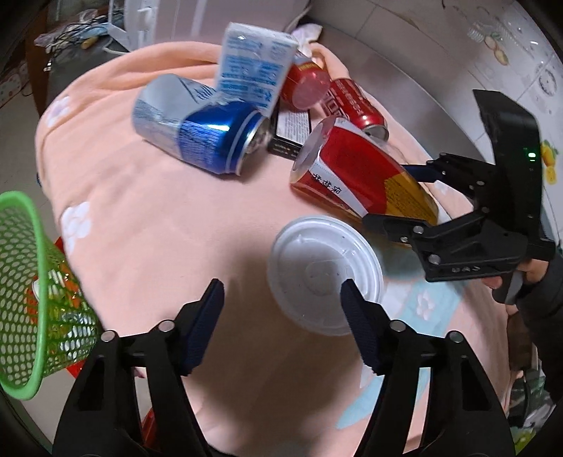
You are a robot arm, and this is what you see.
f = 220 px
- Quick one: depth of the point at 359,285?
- 16.8 cm
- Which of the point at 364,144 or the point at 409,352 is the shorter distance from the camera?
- the point at 409,352
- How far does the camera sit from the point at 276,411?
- 11.0 cm
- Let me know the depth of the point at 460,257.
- 10.2 cm
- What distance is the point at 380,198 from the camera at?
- 15.1 cm
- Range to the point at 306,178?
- 14.9 cm
